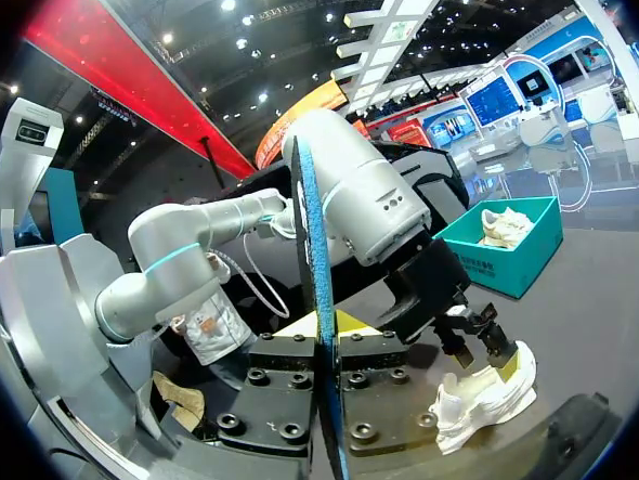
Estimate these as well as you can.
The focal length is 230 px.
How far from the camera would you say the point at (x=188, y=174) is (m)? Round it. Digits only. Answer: 5.80
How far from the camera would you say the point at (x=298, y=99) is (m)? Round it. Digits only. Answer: 6.24
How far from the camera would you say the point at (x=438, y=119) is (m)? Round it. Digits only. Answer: 6.16
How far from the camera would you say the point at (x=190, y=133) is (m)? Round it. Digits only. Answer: 5.09
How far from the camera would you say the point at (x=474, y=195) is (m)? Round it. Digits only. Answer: 4.35
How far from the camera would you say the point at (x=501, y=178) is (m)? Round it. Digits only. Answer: 3.74
